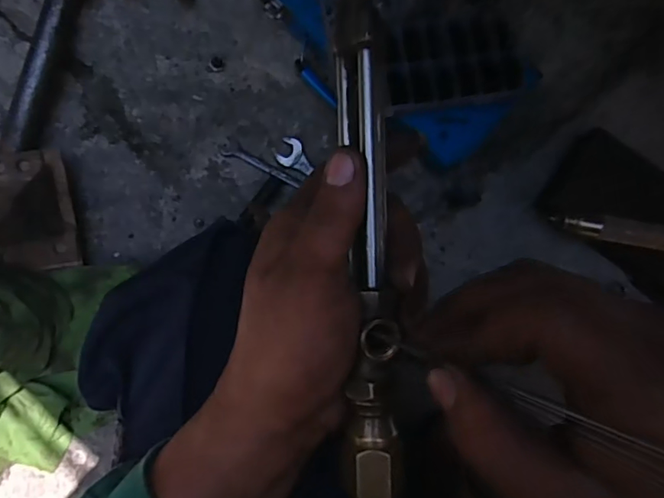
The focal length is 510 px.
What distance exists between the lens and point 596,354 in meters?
0.14

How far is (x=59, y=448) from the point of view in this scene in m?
0.57

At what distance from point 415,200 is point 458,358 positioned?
17.95 inches

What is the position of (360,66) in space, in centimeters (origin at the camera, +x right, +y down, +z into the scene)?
(1.2, -7.9, 21.7)

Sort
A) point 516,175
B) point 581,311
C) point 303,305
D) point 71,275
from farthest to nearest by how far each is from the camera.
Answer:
point 516,175 > point 71,275 > point 303,305 > point 581,311

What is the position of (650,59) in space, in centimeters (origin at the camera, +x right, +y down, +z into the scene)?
(41.7, -24.8, 66.3)

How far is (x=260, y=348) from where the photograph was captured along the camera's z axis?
0.20 metres

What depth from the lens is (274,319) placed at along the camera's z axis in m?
0.20

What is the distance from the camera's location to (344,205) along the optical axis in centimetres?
20.9

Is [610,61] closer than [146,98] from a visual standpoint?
No

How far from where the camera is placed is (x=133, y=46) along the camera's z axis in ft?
1.89

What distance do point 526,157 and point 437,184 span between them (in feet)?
0.41

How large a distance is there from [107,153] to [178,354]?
424mm

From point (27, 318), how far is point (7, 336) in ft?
0.08

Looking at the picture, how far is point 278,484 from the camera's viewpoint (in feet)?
0.75

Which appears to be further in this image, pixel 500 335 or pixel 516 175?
pixel 516 175

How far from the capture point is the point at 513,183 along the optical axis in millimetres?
637

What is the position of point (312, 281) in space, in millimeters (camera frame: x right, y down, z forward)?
(-8, 13, 197)

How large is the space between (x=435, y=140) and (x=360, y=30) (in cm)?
34.0

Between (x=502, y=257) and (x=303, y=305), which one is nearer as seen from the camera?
(x=303, y=305)

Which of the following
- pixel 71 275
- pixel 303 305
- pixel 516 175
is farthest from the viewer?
pixel 516 175

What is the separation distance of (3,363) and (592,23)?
0.80 metres

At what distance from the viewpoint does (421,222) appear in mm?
620
